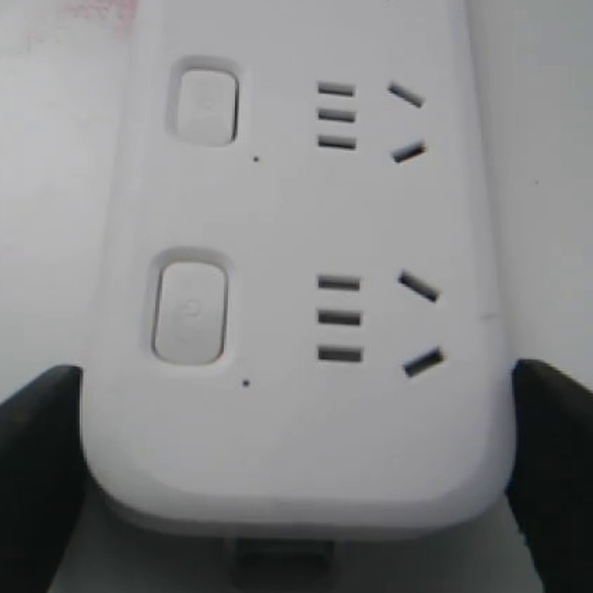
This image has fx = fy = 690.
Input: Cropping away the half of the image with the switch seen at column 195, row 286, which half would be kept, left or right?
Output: right
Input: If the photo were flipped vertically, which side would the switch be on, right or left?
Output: left
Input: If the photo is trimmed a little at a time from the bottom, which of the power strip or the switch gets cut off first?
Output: the power strip
